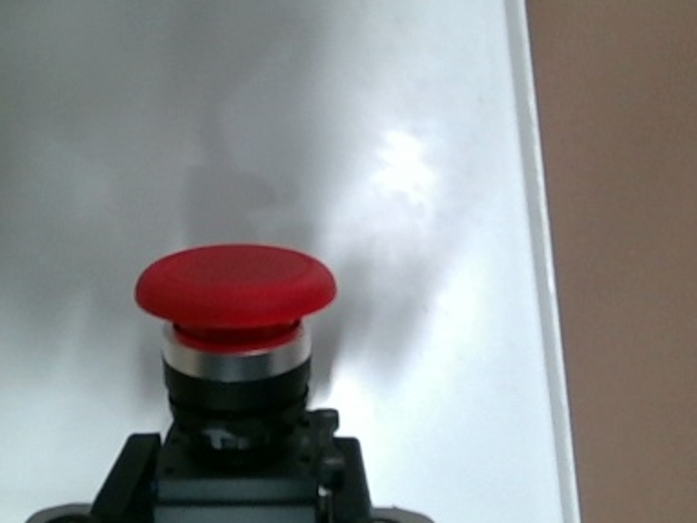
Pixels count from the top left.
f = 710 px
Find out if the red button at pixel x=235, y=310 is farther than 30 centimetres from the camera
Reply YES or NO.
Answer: NO
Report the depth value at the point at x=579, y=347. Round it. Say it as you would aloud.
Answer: thirty-five centimetres
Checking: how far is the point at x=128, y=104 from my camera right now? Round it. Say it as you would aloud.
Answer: twenty-three centimetres
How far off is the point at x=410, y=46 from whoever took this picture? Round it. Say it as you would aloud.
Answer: twenty-four centimetres
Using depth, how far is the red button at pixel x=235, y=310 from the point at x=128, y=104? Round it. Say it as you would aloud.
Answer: twelve centimetres
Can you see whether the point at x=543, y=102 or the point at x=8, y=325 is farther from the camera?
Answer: the point at x=543, y=102
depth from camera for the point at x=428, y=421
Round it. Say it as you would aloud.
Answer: twenty-six centimetres
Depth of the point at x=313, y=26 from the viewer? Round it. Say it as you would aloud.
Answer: twenty-three centimetres
